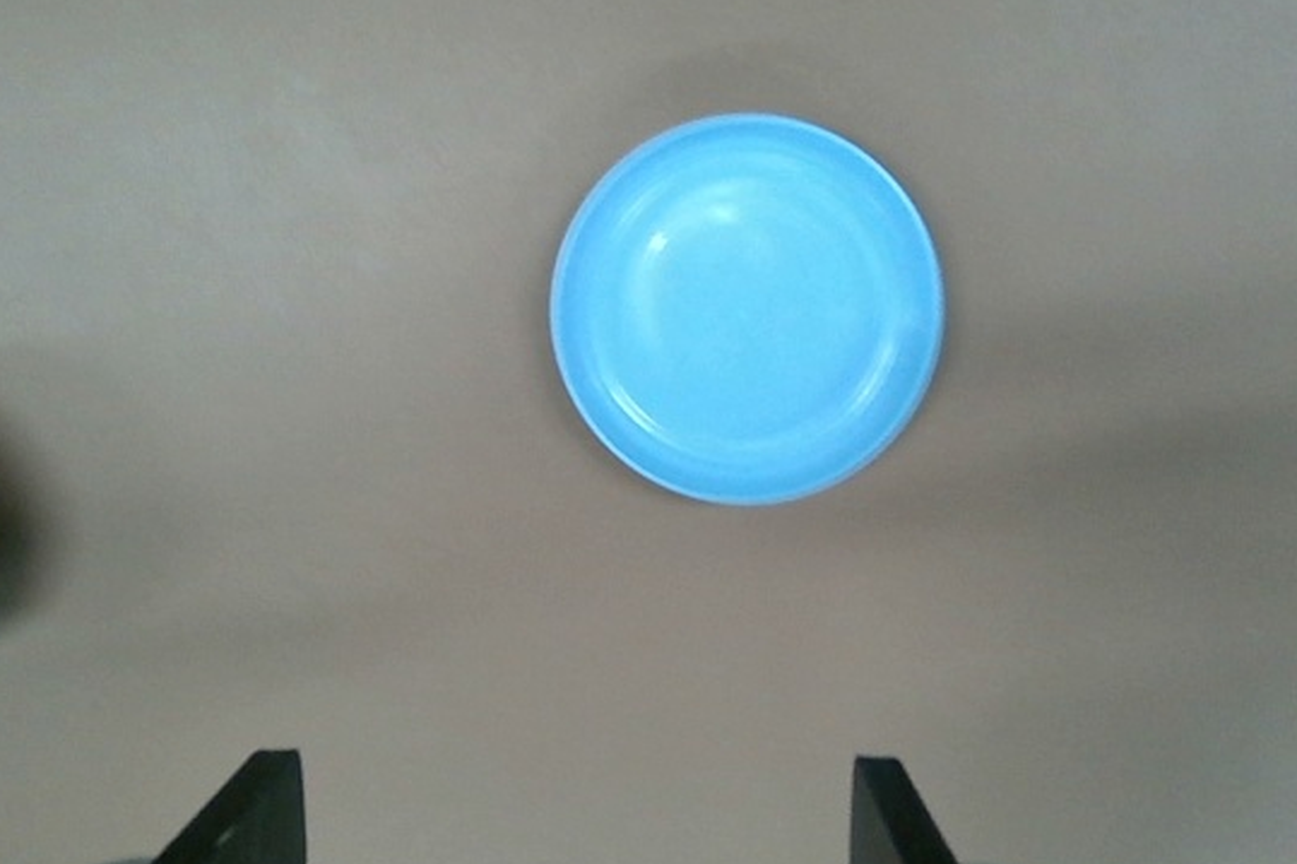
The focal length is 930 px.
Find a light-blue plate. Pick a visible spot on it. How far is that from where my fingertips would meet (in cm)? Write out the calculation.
Where the fingertips would meet: at (587, 776), depth ≈ 16.4 cm
Light-blue plate: at (747, 287), depth ≈ 48.4 cm
Ahead = object depth − fingertip depth = 48.4 − 16.4 = 32.0 cm
Right of the fingertips ≈ 6.2 cm
Down from the fingertips ≈ -13.7 cm
Distance = √(ahead² + right² + down²) = √(32.0² + 6.2² + (-13.7)²) = 35.4 cm
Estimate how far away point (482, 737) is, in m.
0.566
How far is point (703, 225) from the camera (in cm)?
47.9
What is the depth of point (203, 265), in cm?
51.3
